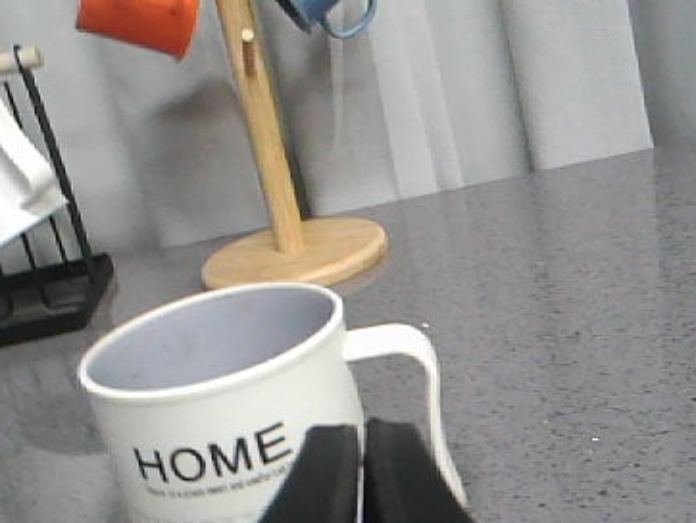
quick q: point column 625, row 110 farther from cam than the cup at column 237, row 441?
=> yes
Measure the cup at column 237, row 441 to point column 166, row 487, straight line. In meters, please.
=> Looks like 0.026 meters.
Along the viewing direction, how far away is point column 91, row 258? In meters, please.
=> Its depth is about 0.711 meters.
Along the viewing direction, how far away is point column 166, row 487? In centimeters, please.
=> Somewhere near 27.0 centimeters.
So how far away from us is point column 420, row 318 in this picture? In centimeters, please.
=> Approximately 52.7 centimeters.
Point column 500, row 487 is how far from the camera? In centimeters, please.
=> It's roughly 35.7 centimeters from the lens.
